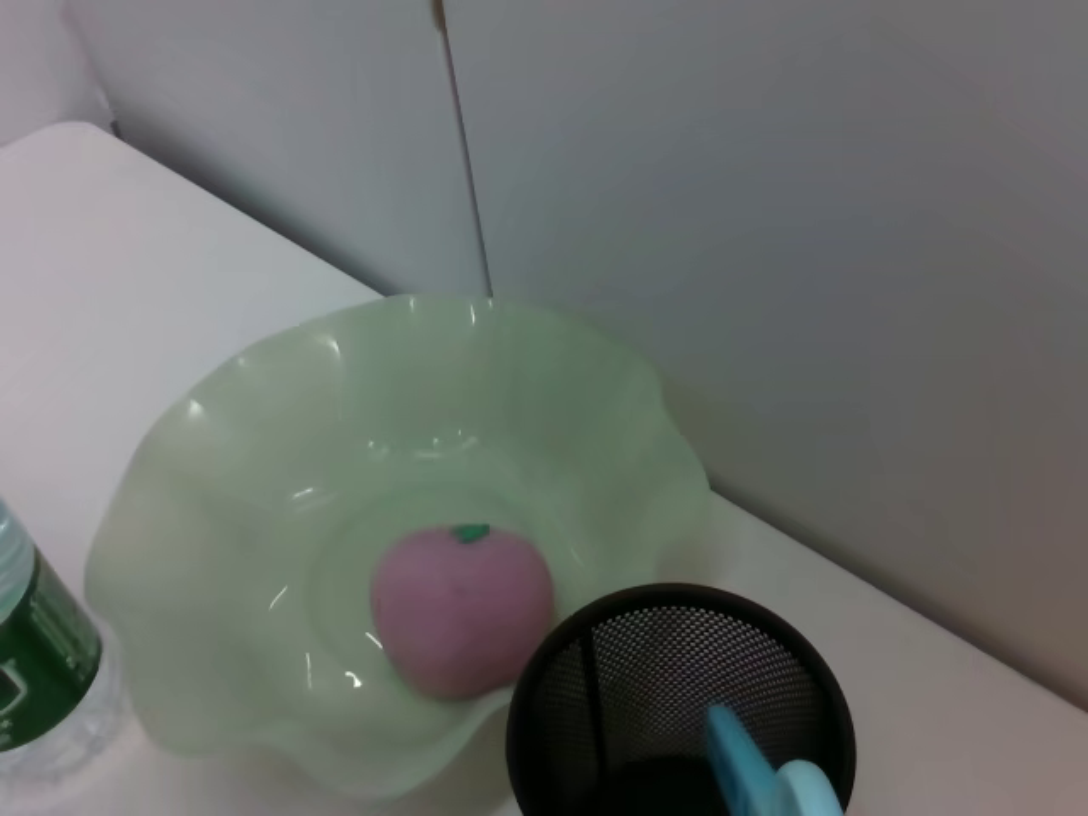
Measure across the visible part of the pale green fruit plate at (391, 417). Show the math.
Actual size ≈ 21.5 cm
Opposite edges: (148, 730), (593, 331)
Size in the image = √((593 - 148)² + (730 - 331)²) = 598 px
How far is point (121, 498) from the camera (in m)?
0.376
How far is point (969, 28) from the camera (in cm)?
23.5
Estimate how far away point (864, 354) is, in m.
0.321
